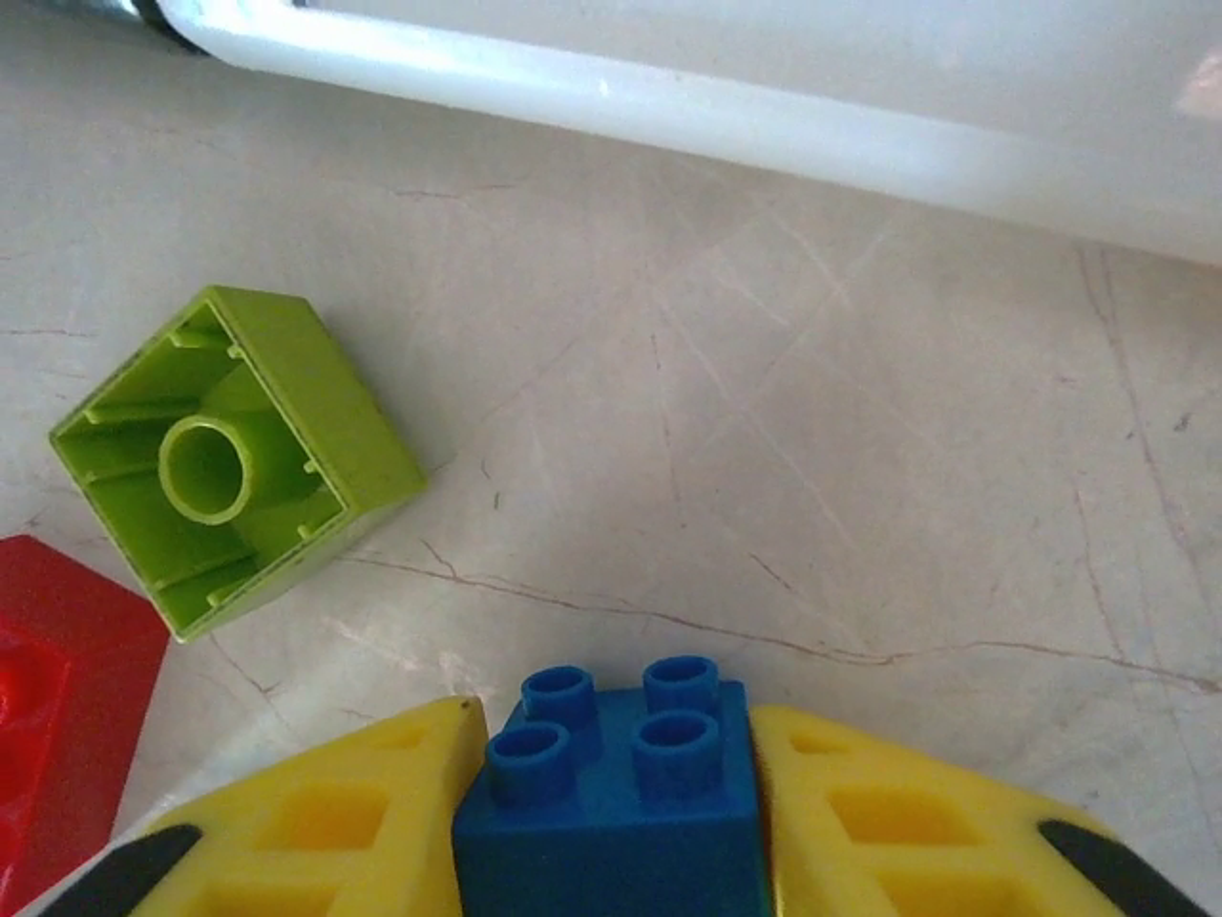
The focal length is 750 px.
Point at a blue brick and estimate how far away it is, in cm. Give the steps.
Location: (608, 807)
Edge pixels: (472, 787), (755, 787)
Size in pixels = 755 − 472 = 283 px
True size ≈ 3.1 cm
Distance = focal length × true size / size in pixels = 750 × 3.1 / 283 = 8.2 cm
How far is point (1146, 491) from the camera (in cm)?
8.7
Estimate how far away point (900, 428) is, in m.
0.093
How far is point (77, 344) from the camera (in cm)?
11.8
